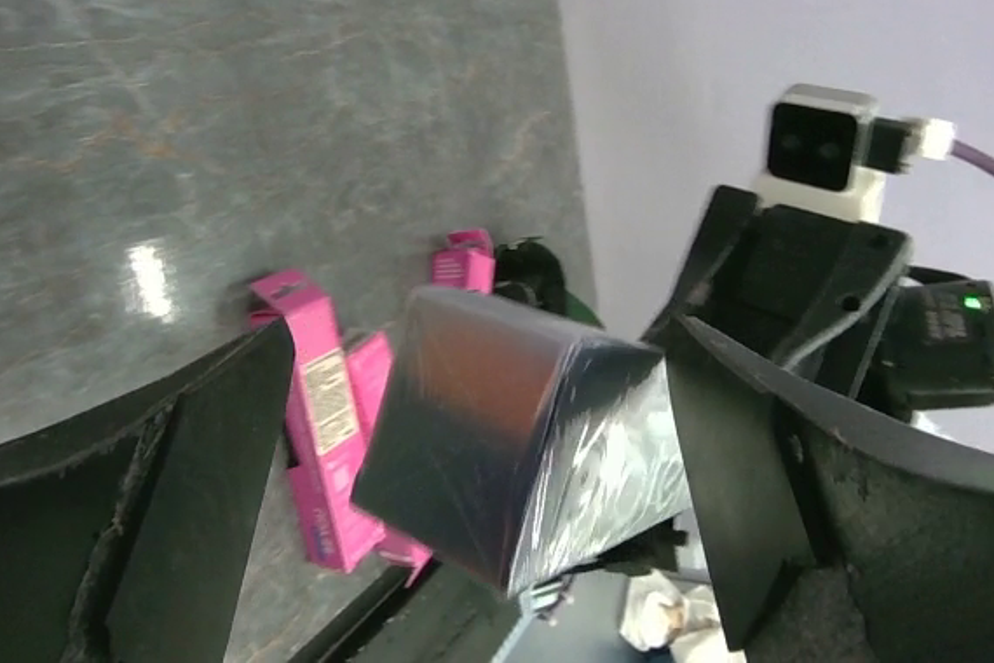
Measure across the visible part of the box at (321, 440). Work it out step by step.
Actual size: about 17.9 cm
Edges: (284, 273), (351, 569)
Size in pixels = sqrt((351 - 284)^2 + (569 - 273)^2) = 303 px
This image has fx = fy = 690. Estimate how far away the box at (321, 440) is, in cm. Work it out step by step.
Depth = focal length * actual size / size in pixels = 690 * 17.9 / 303 = 40.8 cm
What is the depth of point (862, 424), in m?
0.086
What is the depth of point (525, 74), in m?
0.762
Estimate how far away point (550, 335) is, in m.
0.119
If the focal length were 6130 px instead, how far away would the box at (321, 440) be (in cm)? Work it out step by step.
Depth = focal length * actual size / size in pixels = 6130 * 17.9 / 303 = 362.1 cm
